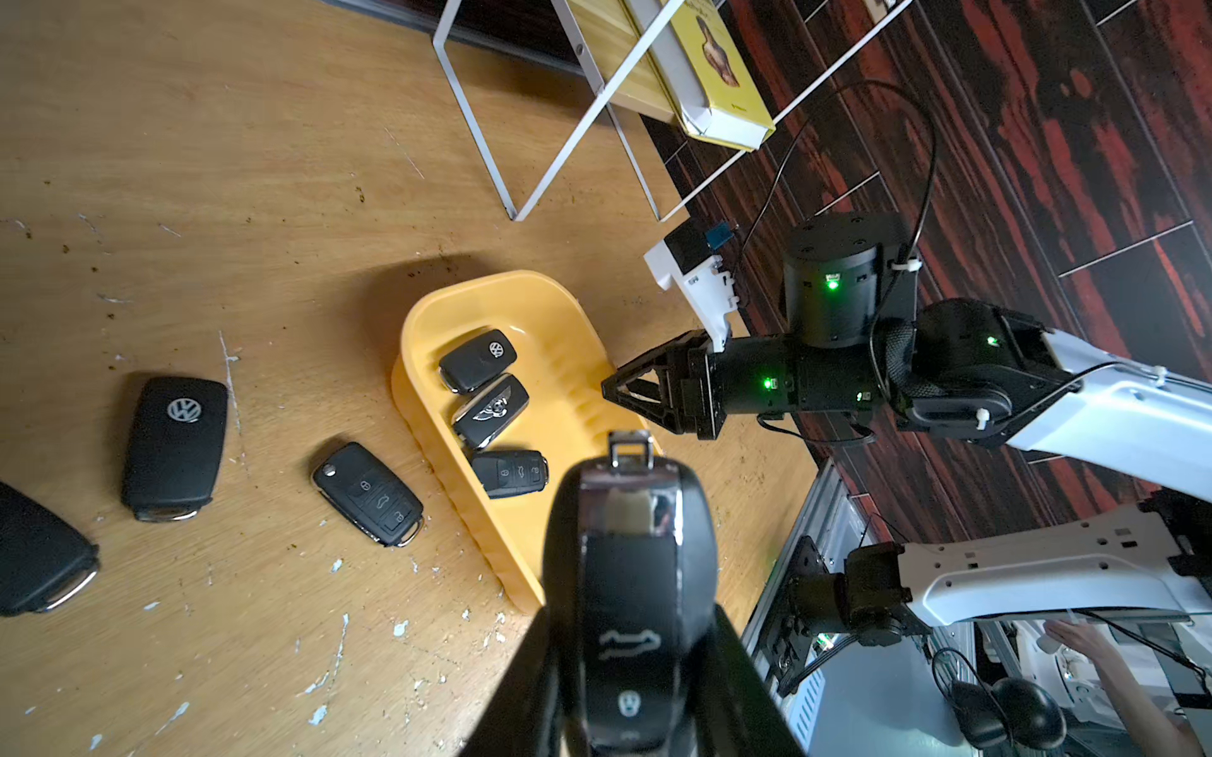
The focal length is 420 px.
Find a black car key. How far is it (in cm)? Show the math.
Position in the image: (360, 484)
Opposite edges: (331, 457), (412, 538)
Size in the image = √((412 − 331)² + (538 − 457)²) = 115 px
Actual size ≈ 6.9 cm
Distance from the camera = focal length × actual size ÷ size in the image = 420 × 6.9 ÷ 115 = 25.2 cm
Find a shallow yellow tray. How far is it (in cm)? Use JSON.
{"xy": [519, 303], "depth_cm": 37.9}
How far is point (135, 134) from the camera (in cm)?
26.0
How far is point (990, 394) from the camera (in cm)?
24.3
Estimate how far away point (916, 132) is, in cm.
56.5
